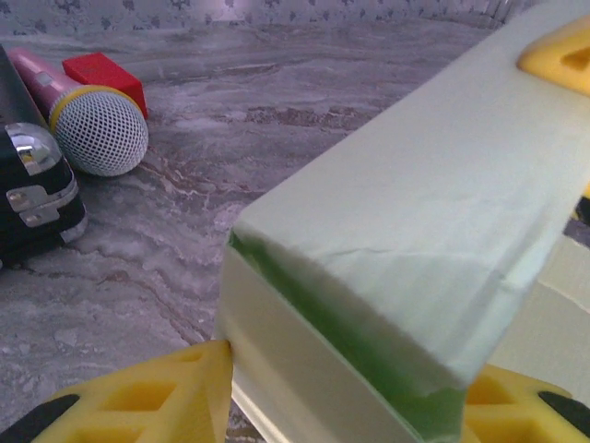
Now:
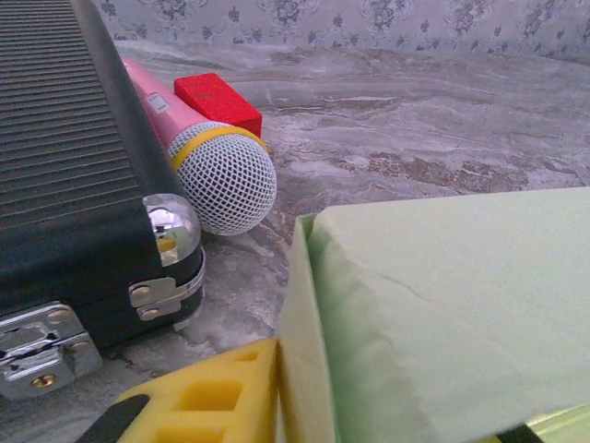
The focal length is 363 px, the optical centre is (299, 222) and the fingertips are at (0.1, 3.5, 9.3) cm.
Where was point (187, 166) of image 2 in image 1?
[63, 119]
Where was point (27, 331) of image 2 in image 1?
out of view
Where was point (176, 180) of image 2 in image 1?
[40, 120]
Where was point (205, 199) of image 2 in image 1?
[81, 145]
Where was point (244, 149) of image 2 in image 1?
[113, 103]
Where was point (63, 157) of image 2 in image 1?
out of view
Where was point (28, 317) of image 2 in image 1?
out of view
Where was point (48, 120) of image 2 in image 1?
out of view
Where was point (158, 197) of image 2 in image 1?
[17, 125]
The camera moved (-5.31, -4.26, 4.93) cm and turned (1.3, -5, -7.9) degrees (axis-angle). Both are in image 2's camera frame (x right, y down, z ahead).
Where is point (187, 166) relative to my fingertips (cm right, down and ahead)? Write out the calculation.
Same point in image 1: (63, 119)
Lens distortion: small
Corrected for the turn = (63, 119) rotated by (-1.3, 5, 7.9) degrees = (122, 105)
Shift in x = 122 − 187 = -65 px
Pixels from centre = 122 − 299 = -177 px
Depth = (focal length × move right − pixels from centre × move ahead) ÷ shift = (363 × (-5.31) − (-177) × 4.93) ÷ (-65) = (-1927.53 − (-872.61)) ÷ (-65) = -1054.92 ÷ (-65) = 16.2 cm
Right of the camera = (x − centre x) × depth ÷ focal length = (187 − 299) × 16.2 ÷ 363 = -5.0 cm
Down from the camera = (y − centre y) × depth ÷ focal length = (166 − 222) × 16.2 ÷ 363 = -2.5 cm
Offset = (right, down, depth) − fingertips = (-5.0, -2.5, 16.2) − (0.1, 3.5, 9.3) = (-5.1, -6.0, 6.9) cm
Between the fingers? no
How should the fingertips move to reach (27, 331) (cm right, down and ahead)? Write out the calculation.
Same point in image 1: out of view, so can't triangulate
Depth by eye ≈ 9.4 cm
Right of the camera = (x − centre x) × depth ÷ focal length = (27 − 299) × 9.4 ÷ 363 = -7.0 cm
Down from the camera = (y − centre y) × depth ÷ focal length = (331 − 222) × 9.4 ÷ 363 = 2.8 cm
Offset = (right, down, depth) − fingertips = (-7.0, 2.8, 9.4) − (0.1, 3.5, 9.3) = (-7.1, -0.7, 0.1) cm
Between the fingers? no
